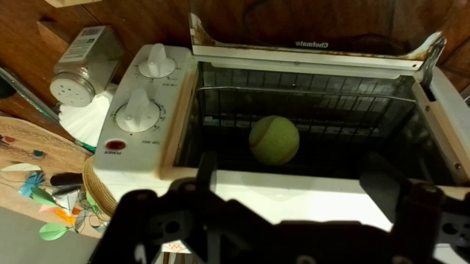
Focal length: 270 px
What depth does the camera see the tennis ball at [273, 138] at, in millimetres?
321 millimetres
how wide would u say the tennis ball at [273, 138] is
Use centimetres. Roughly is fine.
6 centimetres
